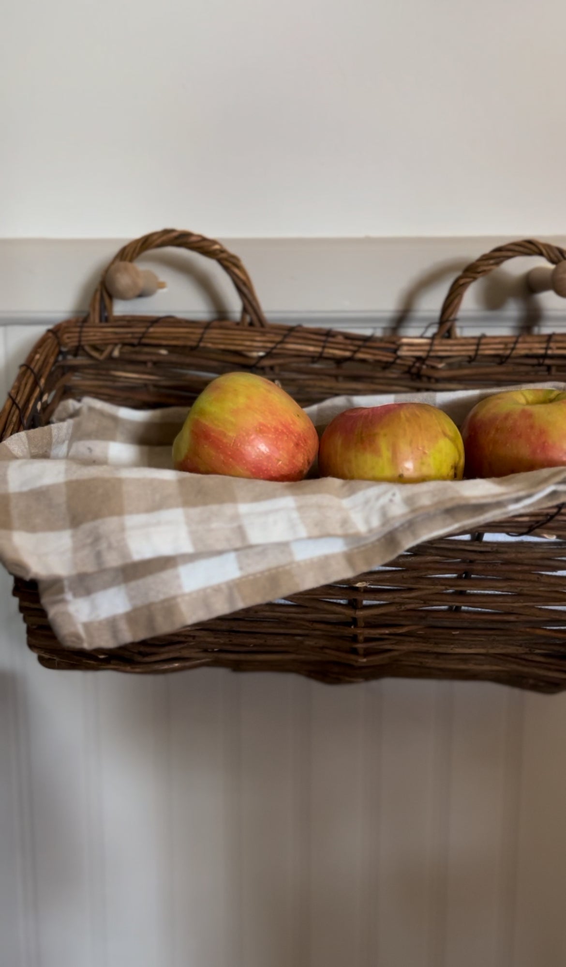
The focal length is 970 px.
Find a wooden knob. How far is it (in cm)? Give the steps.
Location: (131, 281)
Endpoints: (104, 278), (166, 285)
Size in the image = sqrt((166 - 104)**2 + (285 - 278)**2) = 62 px
Real size ~ 4.0 cm
Depth = focal length * real size / size in the image = 970 * 4.0 / 62 = 62.6 cm
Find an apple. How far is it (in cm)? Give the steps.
Location: (392, 444)
Endpoints: (320, 444), (462, 444)
Size in the image = 462 - 320 = 142 px
Real size ~ 7.4 cm
Depth = focal length * real size / size in the image = 970 * 7.4 / 142 = 50.5 cm
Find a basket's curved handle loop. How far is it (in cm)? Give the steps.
Location: (191, 244)
Endpoints: (104, 269), (247, 275)
Size in the image = sqrt((247 - 104)**2 + (275 - 269)**2) = 143 px
Real size ~ 9.3 cm
Depth = focal length * real size / size in the image = 970 * 9.3 / 143 = 63.1 cm
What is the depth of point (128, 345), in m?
0.63
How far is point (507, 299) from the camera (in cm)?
67.5
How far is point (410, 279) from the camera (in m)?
0.67
